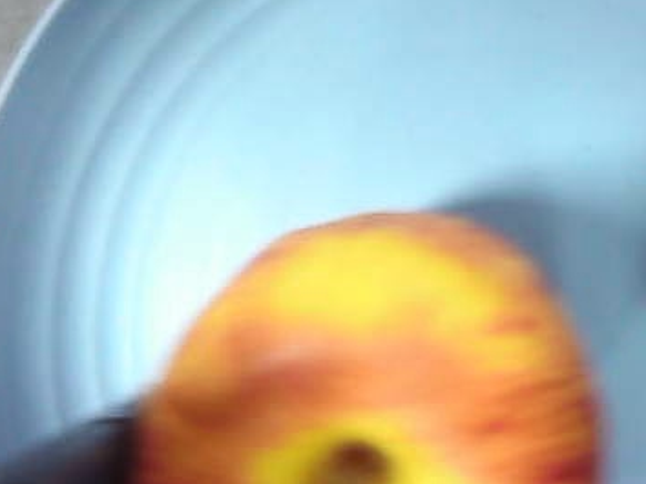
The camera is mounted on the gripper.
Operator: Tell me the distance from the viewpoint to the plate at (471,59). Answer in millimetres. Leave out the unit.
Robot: 160
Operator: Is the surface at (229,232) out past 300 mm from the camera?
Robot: Nope
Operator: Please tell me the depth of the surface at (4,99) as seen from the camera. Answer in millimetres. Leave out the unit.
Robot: 162
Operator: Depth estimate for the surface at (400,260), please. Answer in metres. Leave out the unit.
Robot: 0.104
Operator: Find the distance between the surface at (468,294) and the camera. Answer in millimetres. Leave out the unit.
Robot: 101
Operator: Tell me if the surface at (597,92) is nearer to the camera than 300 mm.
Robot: Yep
